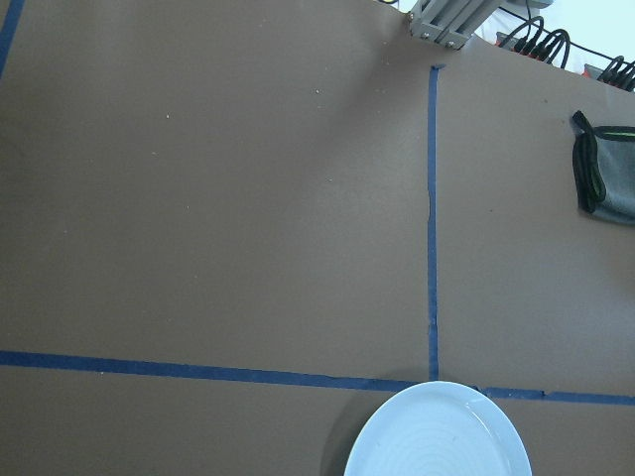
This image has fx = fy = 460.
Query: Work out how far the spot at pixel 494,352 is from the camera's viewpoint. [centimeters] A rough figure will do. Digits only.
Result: 45
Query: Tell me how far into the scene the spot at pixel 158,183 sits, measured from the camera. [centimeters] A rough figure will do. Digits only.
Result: 38
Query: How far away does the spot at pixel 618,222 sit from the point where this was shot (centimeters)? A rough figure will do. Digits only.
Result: 55
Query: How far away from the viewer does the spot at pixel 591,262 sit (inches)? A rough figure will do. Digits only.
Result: 21
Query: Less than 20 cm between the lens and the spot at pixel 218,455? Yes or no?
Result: no
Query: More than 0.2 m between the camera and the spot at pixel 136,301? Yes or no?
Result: yes
